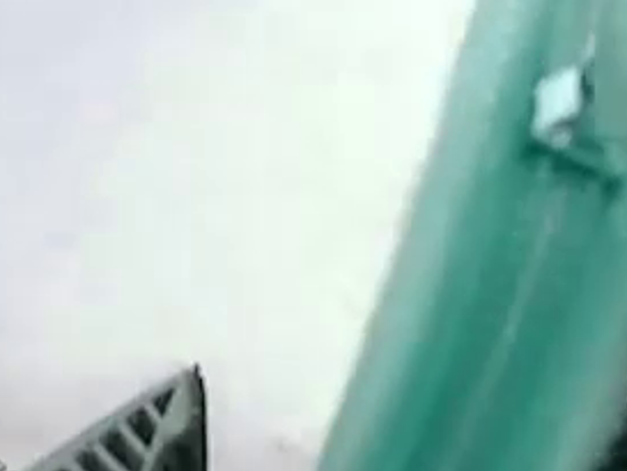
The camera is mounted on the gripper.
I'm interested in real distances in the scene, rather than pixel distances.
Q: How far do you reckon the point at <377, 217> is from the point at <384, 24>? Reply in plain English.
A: Around 12.1 centimeters.
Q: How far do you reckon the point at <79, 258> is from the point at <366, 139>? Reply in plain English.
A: Around 12.2 centimeters.
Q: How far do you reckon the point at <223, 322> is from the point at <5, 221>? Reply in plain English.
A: Around 7.8 centimeters.
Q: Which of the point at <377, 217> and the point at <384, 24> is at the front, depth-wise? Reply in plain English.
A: Going with the point at <377, 217>.
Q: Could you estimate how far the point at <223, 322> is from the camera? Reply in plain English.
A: It's 31.3 centimeters away.
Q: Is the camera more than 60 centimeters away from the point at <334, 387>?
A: No.
